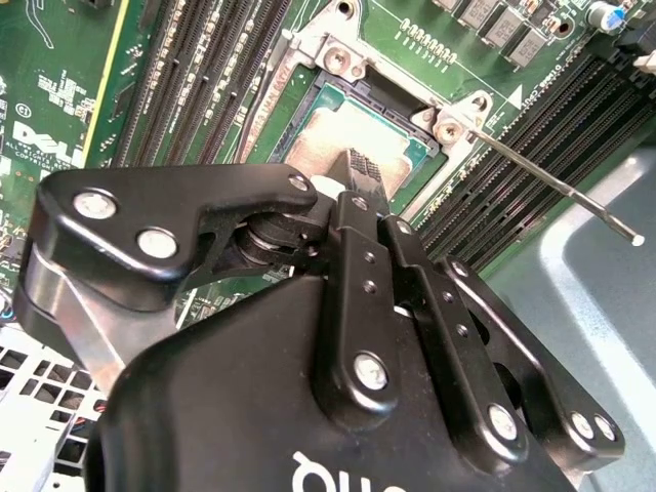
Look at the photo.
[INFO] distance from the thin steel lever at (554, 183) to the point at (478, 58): 52 mm
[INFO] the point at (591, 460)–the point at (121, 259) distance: 101 mm
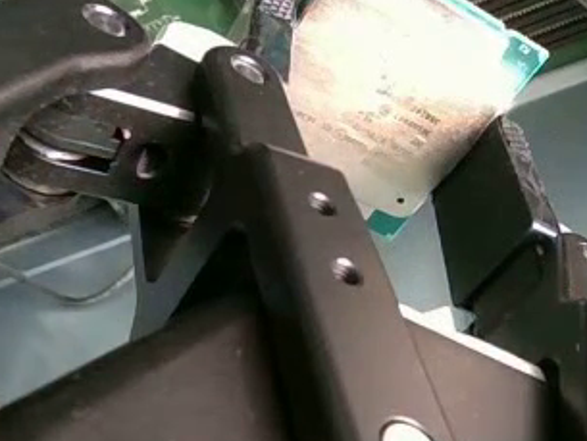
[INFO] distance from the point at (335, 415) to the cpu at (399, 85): 93 mm
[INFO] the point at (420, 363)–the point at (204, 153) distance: 48 mm
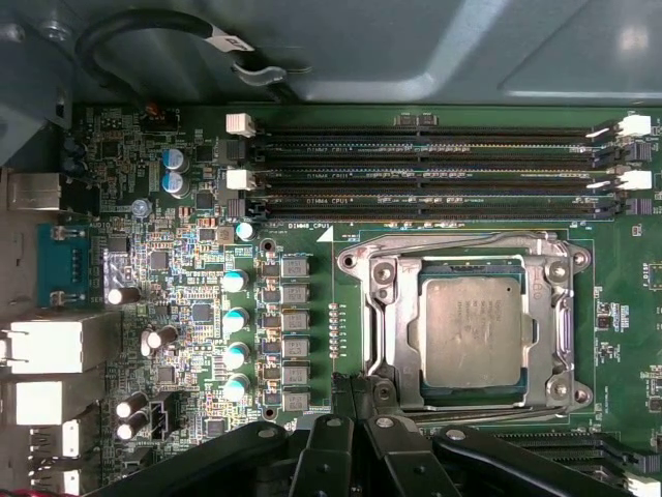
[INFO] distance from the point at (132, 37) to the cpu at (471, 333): 154 mm
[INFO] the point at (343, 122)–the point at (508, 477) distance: 133 mm
